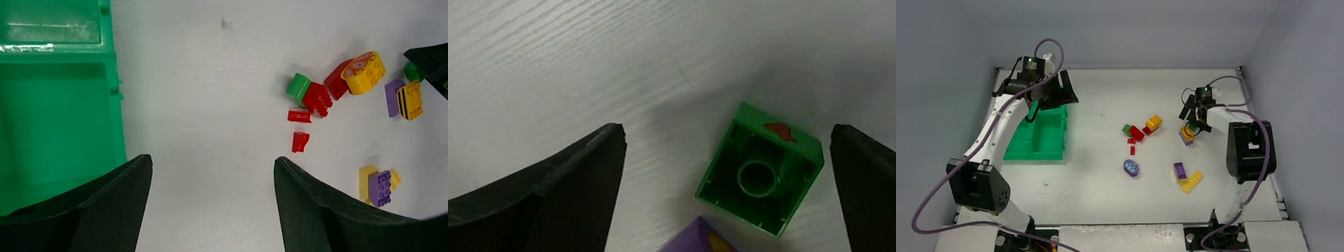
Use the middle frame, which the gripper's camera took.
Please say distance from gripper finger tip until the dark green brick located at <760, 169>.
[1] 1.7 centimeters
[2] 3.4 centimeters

1

